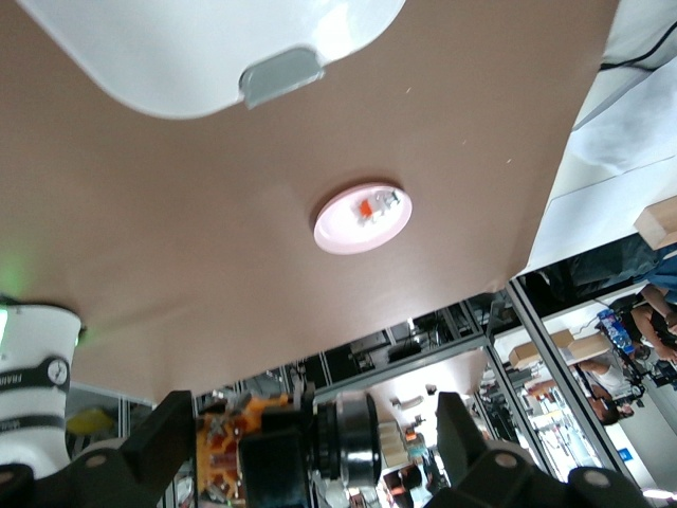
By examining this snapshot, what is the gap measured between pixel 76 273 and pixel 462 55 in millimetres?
659

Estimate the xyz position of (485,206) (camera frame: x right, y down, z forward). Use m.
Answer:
(0.290, -0.104, 0.829)

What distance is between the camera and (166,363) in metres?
1.027

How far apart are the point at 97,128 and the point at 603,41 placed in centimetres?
66.1

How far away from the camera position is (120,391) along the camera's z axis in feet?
3.588

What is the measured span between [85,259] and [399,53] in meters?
0.550

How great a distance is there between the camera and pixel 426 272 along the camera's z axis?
1008 mm

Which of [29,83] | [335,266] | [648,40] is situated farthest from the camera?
[335,266]

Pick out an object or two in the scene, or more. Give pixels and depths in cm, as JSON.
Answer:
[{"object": "switch", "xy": [380, 203], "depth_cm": 69.9}]

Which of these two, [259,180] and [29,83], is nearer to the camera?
[29,83]

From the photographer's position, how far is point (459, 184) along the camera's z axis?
2.434 ft

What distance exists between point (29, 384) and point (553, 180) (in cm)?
99.9

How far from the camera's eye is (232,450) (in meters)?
0.142

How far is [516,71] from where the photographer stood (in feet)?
1.838

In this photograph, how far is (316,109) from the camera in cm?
52.3

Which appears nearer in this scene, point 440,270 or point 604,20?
point 604,20

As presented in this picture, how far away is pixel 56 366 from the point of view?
67.9cm

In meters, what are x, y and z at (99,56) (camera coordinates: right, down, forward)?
(-0.155, -0.129, 0.260)
